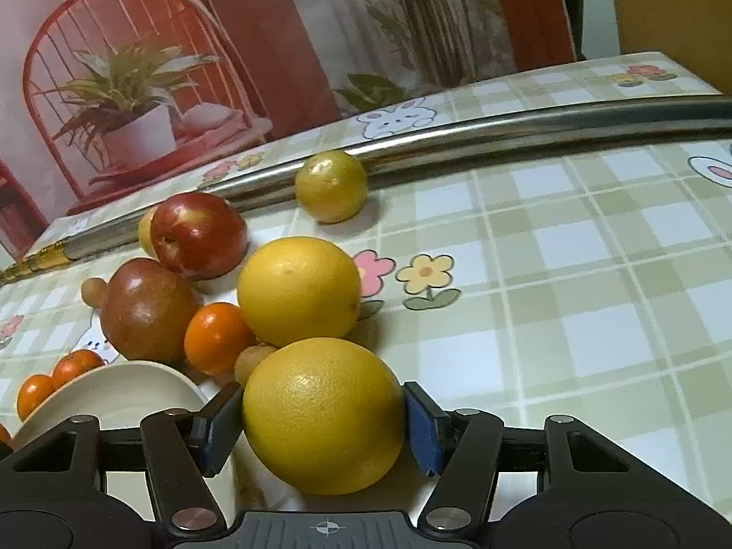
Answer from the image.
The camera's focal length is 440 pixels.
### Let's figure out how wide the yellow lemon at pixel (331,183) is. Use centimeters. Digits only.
4.8

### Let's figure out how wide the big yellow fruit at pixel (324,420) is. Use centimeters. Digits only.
4.9

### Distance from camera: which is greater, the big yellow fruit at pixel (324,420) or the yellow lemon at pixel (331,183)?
yellow lemon

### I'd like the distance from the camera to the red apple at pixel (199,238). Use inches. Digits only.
10.9

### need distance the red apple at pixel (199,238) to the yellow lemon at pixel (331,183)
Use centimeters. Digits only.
9.3

